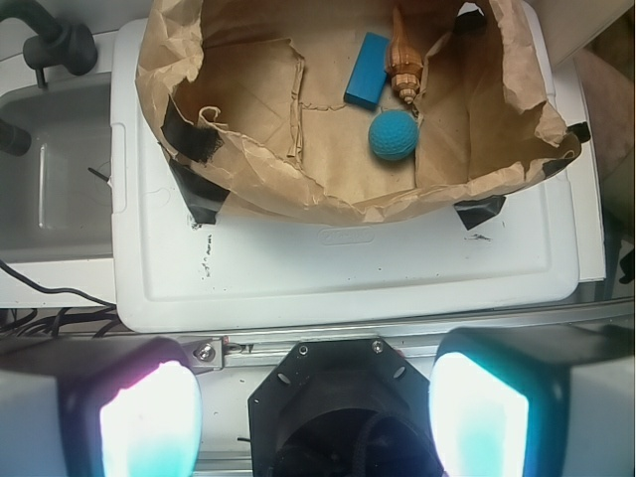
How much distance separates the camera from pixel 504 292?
10.99 inches

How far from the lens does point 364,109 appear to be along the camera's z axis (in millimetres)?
294

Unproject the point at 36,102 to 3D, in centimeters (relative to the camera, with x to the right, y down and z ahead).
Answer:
(-29.0, -15.3, 32.9)

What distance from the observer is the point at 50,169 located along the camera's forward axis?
0.333m

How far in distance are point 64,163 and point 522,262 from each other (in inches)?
18.23

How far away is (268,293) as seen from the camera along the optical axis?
286 millimetres

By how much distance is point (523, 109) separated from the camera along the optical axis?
16.9 cm

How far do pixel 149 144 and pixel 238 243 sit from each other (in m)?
0.126

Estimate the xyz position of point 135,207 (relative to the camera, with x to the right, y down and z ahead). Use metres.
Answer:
(-0.152, -0.033, 0.295)

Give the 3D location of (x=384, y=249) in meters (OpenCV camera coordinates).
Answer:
(0.071, 0.006, 0.286)

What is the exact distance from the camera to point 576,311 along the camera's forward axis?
283 mm

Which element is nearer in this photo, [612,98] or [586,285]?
[586,285]

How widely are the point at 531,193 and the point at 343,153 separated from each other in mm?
175

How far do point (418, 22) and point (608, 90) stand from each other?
28.4 centimetres

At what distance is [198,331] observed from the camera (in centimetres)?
28.8

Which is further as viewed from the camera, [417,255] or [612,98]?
[612,98]

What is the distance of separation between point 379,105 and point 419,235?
12.2 cm

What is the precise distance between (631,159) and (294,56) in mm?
418

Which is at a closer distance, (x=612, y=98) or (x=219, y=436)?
(x=219, y=436)

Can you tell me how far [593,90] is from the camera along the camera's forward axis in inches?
14.22

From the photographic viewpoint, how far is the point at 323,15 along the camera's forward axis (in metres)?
0.287
